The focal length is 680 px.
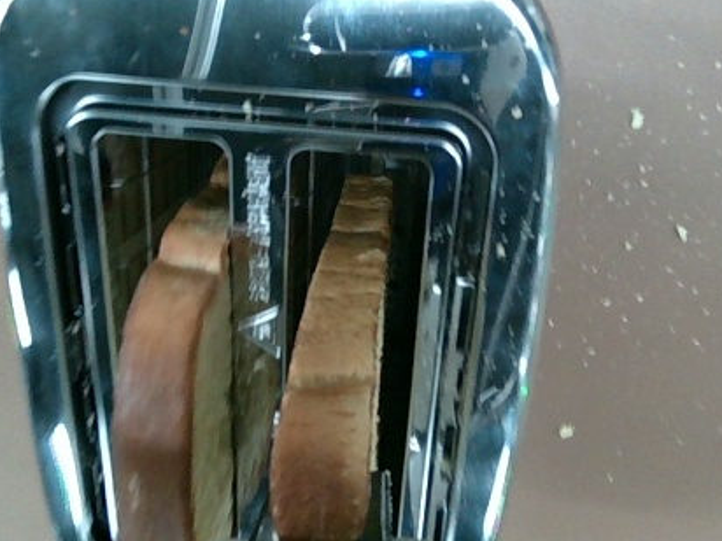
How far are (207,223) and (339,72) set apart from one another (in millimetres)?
55

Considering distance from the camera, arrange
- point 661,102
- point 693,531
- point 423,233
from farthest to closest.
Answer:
point 693,531
point 661,102
point 423,233

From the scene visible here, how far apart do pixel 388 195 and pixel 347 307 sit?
5.5 centimetres

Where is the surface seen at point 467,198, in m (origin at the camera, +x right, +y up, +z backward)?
(0.027, 0.018, -0.169)

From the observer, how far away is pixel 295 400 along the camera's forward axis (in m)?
0.137

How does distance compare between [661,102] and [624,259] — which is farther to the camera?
[624,259]

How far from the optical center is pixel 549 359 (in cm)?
38.6

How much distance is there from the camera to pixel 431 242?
0.576 ft

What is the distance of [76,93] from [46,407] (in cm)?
9.6

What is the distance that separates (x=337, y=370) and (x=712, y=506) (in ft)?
1.210

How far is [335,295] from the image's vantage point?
0.163 metres

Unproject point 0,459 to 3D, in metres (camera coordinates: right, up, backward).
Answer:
(-0.244, -0.128, -0.464)

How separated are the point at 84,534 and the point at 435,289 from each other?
0.471 feet

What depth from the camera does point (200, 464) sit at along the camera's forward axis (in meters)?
0.162

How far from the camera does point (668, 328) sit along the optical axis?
0.371m

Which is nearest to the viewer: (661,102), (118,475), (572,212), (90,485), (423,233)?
(118,475)

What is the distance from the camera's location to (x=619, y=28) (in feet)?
1.038

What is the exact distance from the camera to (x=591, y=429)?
0.401 meters

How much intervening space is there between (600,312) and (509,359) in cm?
20.4

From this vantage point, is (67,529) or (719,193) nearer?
(67,529)

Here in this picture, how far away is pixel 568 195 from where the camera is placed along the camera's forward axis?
1.146 ft

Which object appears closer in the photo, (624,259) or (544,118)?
(544,118)

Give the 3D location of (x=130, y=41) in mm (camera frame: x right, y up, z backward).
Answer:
(-56, 56, -163)
